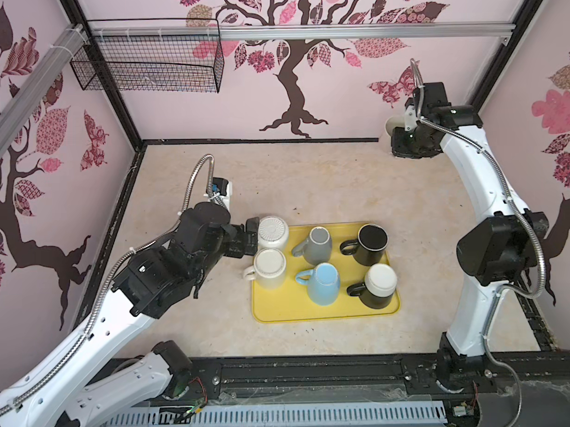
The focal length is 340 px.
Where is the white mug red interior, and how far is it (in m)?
(268, 264), 0.851 m
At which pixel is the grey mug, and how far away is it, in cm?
(316, 250), 86.8 cm
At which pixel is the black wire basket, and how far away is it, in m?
(136, 51), 0.960 m
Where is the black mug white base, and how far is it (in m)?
(376, 291), 0.797 m
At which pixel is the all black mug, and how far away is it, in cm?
(368, 248), 86.1 cm
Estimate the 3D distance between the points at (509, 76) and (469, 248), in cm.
72.6
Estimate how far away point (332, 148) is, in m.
1.23
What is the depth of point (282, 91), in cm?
114.4
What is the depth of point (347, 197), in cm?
108.6
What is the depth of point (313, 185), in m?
1.13
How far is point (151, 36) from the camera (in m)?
0.93
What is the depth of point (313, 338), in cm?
81.4
